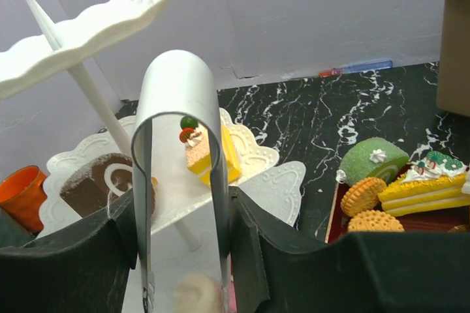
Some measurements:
If the two vertical halves of the frame changed places, would the orange biscuit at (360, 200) be found to the left of the centre line?
yes

If grasping right here misses the orange biscuit, was the gripper too far to the left or right in the camera view?
left

